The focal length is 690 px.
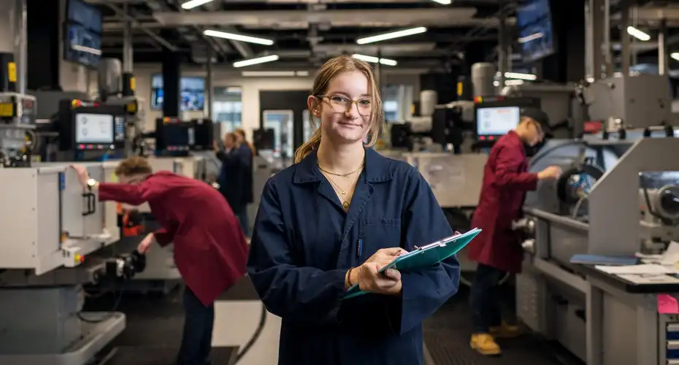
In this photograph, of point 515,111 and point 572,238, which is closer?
point 572,238

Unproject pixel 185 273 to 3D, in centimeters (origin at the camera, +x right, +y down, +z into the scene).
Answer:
(-88, 52, 391)

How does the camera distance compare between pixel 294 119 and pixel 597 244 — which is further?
pixel 294 119

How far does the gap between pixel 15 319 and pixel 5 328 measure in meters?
0.10

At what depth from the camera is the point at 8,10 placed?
642cm

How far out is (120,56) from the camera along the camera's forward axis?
49.9 ft

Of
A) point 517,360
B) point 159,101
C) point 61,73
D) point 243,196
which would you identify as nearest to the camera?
point 517,360

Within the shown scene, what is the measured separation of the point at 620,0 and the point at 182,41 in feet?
28.7

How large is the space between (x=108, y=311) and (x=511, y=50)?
10.1 meters

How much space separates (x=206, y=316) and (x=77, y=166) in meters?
1.22

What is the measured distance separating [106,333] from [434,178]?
3.20 m

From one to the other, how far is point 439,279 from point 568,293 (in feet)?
10.7

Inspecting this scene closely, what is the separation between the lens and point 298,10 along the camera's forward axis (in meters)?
9.47

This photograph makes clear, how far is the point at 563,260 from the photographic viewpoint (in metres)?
4.40

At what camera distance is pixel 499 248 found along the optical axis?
4641mm

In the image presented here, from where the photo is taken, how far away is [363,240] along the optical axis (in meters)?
1.70

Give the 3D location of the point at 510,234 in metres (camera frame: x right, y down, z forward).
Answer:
(1.18, 0.36, 4.73)

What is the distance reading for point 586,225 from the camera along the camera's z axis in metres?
3.80

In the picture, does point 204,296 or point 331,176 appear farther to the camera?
point 204,296

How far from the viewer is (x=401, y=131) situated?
838 cm

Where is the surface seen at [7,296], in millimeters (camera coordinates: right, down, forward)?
(-2014, 689, 4160)

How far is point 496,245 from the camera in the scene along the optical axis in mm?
4633

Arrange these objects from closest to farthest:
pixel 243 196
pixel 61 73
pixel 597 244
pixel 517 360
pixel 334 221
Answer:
pixel 334 221 < pixel 597 244 < pixel 517 360 < pixel 61 73 < pixel 243 196
